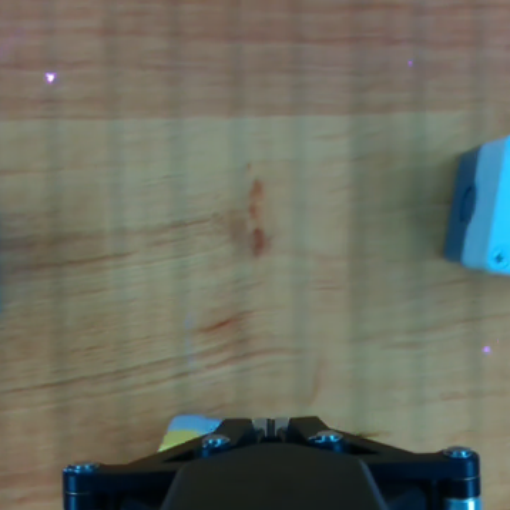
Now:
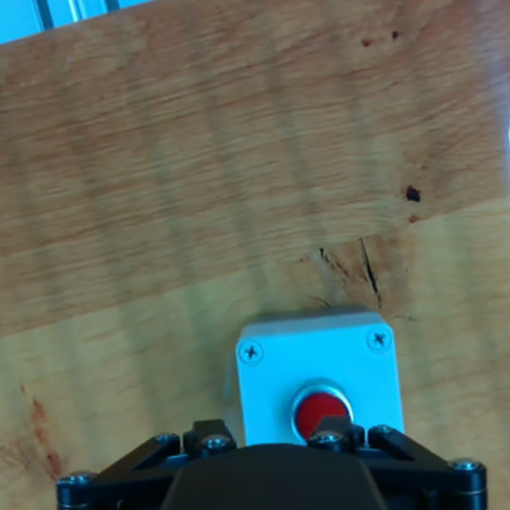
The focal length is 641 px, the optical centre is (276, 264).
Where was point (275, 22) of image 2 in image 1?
out of view
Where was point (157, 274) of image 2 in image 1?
[391, 94]
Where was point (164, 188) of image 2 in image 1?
[418, 20]
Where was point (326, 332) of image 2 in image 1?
out of view
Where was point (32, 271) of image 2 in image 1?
[283, 63]
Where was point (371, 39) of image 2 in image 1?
out of view
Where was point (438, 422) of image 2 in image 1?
out of view
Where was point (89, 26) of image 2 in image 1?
out of view
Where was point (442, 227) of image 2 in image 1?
out of view
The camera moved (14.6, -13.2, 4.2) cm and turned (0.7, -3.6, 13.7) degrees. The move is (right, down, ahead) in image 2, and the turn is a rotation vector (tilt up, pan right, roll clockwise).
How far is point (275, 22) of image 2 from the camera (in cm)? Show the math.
In image 1: out of view, so can't triangulate
Depth ≈ 37.3 cm
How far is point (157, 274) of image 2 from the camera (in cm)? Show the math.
In image 1: (391, 94)
Lens distortion: small
With the camera's turn undone = (391, 94) rotated by (-0.7, 3.6, -13.7) degrees = (389, 73)
Disparity in x = 389 − 157 = 232 px
Pixels from centre = 389 − 276 = 113 px
Depth = (focal length × move right − pixels from centre × move ahead) / disparity = (641 × 14.6 − 113 × 4.2) / 232 = (9358.6 − 474.6) / 232 = 8884 / 232 = 38.3 cm
